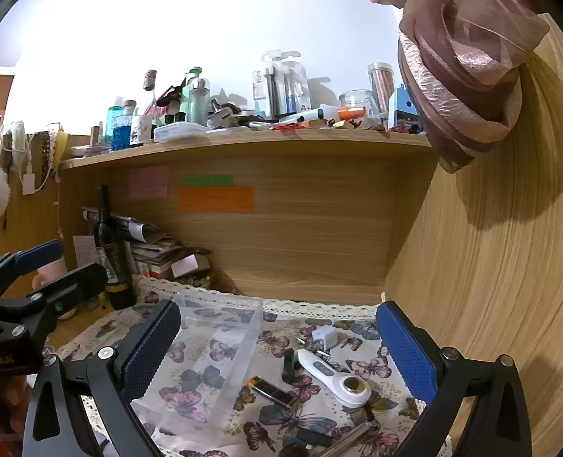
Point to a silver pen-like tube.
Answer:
(340, 448)

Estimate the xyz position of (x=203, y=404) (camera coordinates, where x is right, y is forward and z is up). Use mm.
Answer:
(-104, 237, -236)

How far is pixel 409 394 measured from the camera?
23.4cm

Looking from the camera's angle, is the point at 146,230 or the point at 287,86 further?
the point at 146,230

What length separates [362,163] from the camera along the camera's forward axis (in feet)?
1.561

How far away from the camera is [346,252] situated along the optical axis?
52.2 centimetres

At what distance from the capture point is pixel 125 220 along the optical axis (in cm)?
45.6

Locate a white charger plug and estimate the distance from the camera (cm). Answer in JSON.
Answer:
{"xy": [323, 336], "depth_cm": 36.5}

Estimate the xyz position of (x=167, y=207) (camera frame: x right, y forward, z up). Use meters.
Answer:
(-0.303, 0.572, 0.058)

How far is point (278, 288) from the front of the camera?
22.33 inches

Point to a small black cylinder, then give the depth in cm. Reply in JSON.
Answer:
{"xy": [289, 363], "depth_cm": 32.5}

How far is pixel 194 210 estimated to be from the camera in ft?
1.844

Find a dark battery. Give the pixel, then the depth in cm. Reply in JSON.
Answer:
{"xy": [272, 392], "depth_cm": 26.7}

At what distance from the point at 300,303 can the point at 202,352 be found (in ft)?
0.744

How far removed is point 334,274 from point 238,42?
0.654m

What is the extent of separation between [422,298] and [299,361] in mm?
219

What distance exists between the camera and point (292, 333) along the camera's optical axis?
1.356 feet

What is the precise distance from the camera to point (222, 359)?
33.3 centimetres

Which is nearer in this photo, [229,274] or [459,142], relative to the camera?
[459,142]

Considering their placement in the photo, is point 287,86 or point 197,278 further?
point 197,278

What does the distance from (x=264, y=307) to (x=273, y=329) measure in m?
0.065
